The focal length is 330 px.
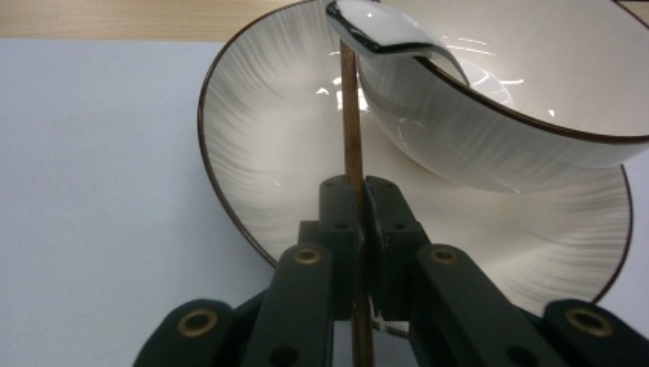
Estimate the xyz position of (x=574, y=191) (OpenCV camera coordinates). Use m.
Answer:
(0.109, 0.004, 0.144)

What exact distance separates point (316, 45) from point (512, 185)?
4.74 inches

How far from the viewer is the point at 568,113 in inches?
5.42

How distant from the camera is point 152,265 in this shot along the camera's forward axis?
0.400 feet

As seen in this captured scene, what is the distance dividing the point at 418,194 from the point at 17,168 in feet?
0.547

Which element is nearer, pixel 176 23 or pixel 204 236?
pixel 204 236

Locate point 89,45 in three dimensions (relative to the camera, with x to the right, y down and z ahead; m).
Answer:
(-0.126, -0.074, 0.176)

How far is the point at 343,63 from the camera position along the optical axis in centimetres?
14.2

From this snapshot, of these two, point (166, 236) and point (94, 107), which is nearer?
point (166, 236)

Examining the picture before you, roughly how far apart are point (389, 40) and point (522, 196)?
0.388 feet

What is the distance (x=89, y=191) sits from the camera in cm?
13.3

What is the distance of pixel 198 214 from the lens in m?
0.135

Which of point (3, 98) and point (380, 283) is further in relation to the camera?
point (3, 98)

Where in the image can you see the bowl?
[527,115]

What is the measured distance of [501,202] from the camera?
0.151m

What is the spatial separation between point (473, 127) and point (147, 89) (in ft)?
0.501

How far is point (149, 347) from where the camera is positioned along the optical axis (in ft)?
0.163

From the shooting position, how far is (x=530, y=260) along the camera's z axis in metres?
0.132

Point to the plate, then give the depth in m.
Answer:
[253, 170], 0.134 m
